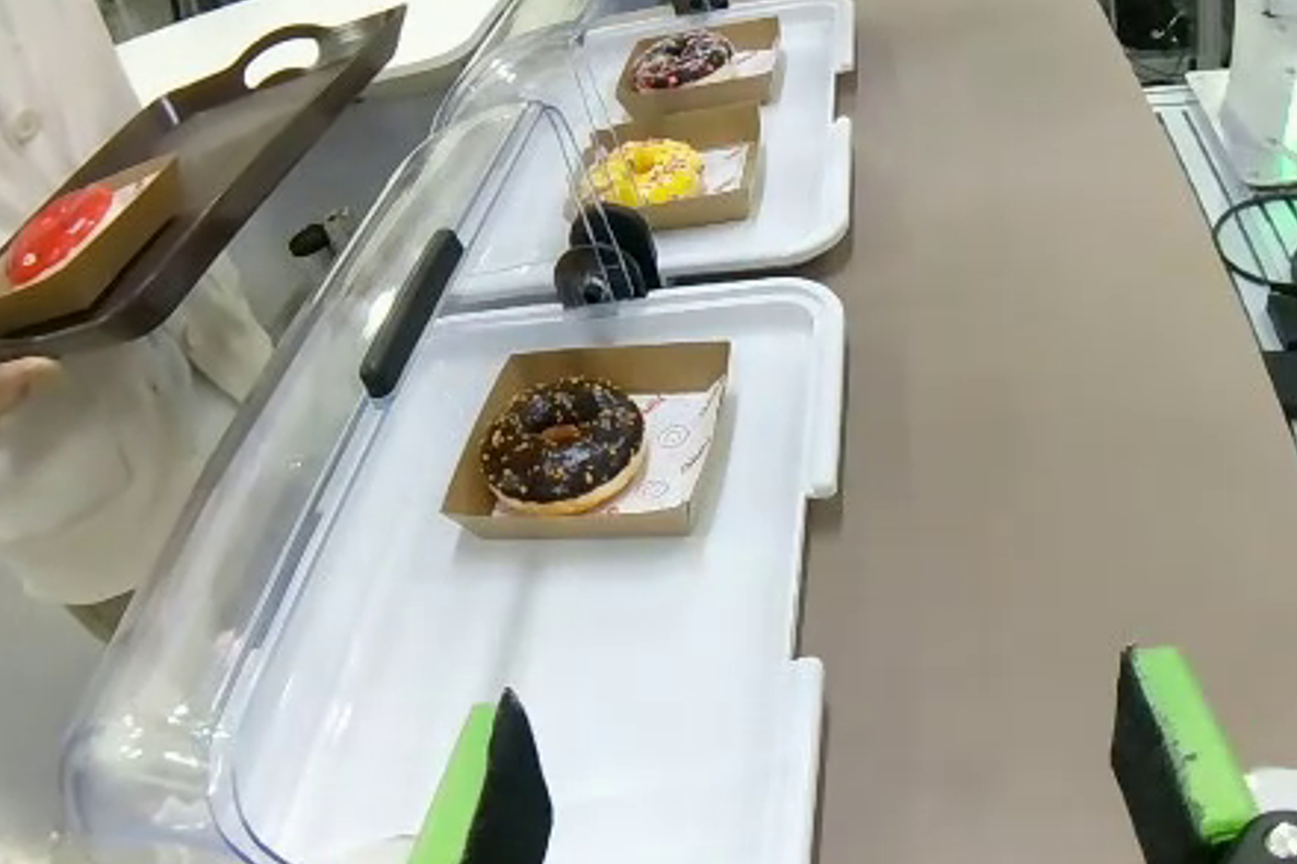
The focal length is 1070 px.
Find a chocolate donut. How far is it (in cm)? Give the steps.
Location: (564, 446)
Endpoints: (484, 446), (644, 446)
Size in pixels = 644 - 484 = 160 px
Physical size ~ 9.0 cm
Distance from the camera = focal length * physical size / size in pixels = 1070 * 9.0 / 160 = 60.2 cm
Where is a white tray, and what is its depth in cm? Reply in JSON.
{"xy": [800, 222], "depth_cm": 72.9}
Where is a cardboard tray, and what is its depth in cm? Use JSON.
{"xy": [676, 370], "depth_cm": 62.4}
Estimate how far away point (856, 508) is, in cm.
54.2
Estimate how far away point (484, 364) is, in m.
0.681
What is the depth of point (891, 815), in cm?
41.4
